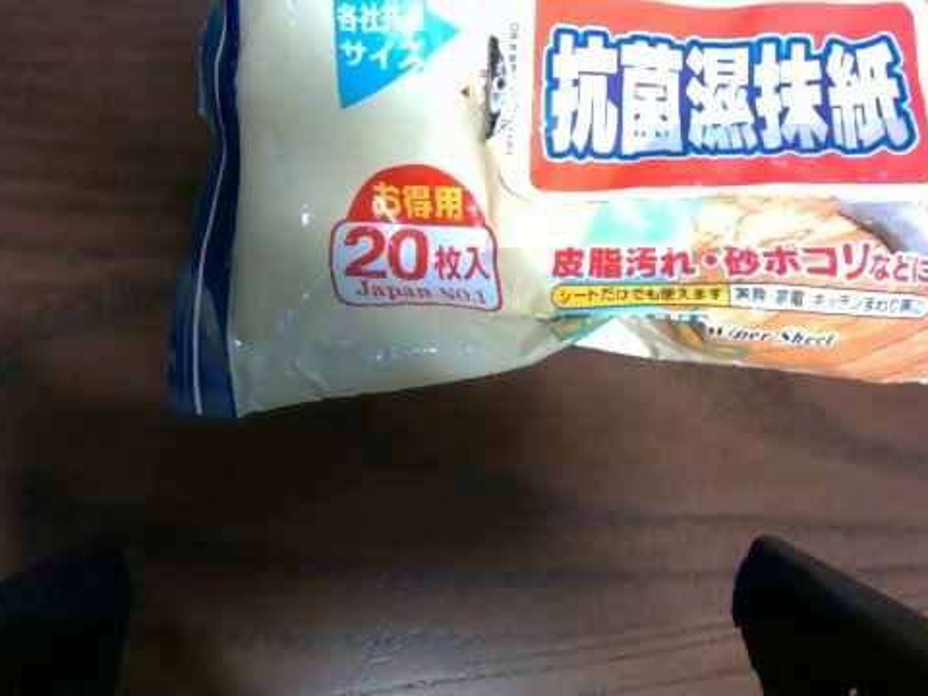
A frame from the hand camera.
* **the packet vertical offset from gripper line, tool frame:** Up 0.046 m.
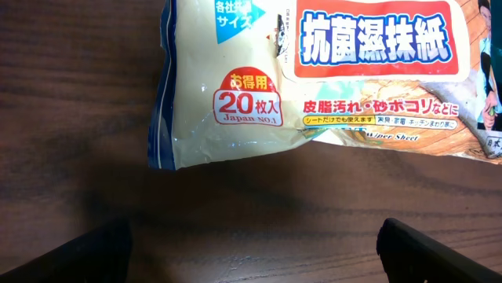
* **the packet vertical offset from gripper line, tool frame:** Up 0.046 m.
